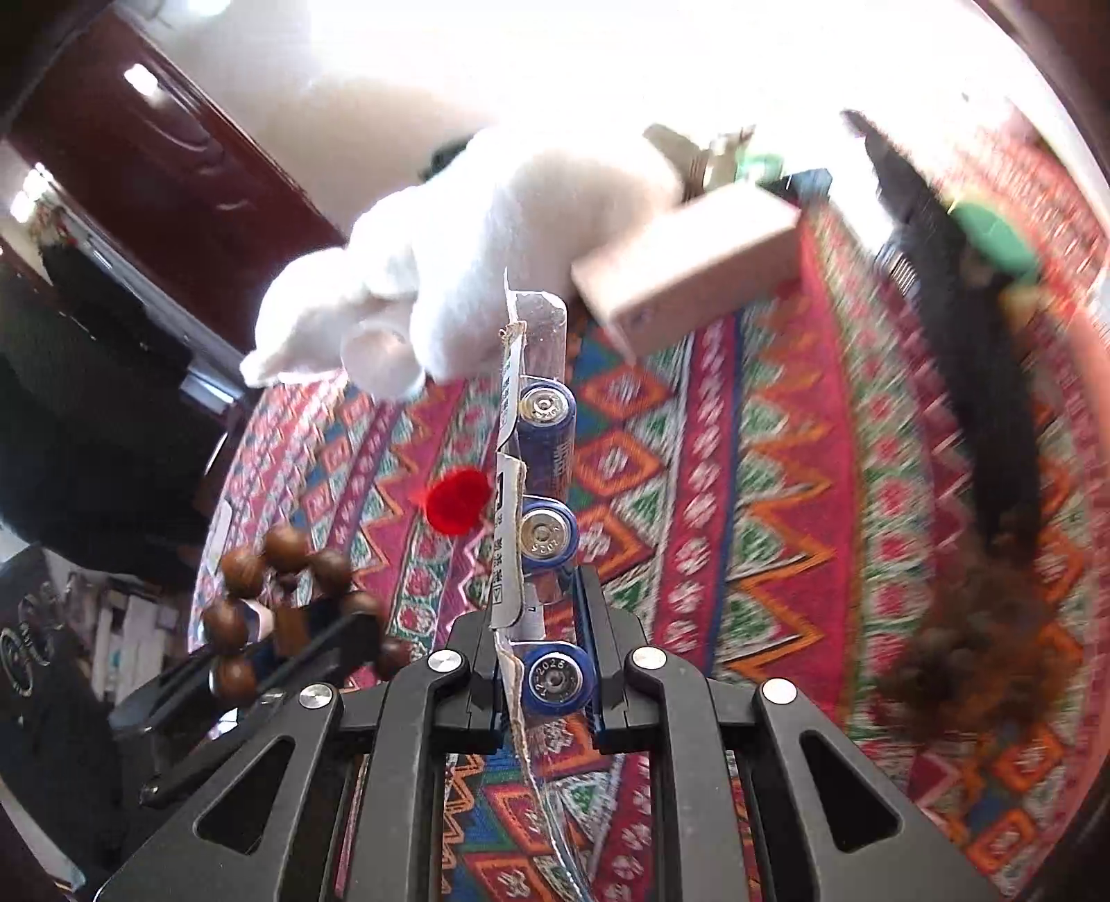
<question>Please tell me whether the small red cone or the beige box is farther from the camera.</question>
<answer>small red cone</answer>
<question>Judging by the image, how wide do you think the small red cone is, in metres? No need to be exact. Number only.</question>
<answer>0.03</answer>
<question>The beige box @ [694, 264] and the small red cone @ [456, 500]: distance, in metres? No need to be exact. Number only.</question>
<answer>0.16</answer>
